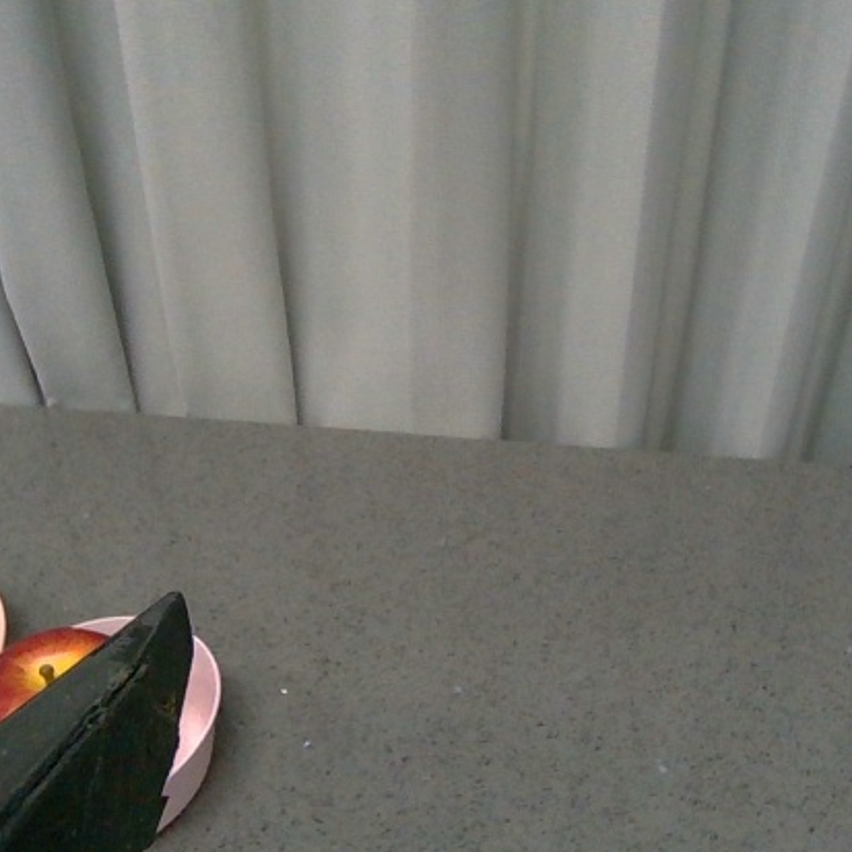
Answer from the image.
Prompt: In the approach direction, what's the distance between the fingertips and the apple @ (42, 657)?
1) 188 millimetres
2) 115 millimetres
3) 70 millimetres
4) 43 millimetres
Response: 1

Prompt: how far should the hand go to the side and up or down to be in front of the apple @ (42, 657)
1) right 189 millimetres; down 202 millimetres
2) right 189 millimetres; up 202 millimetres
3) left 189 millimetres; up 202 millimetres
4) left 189 millimetres; down 202 millimetres
Response: 4

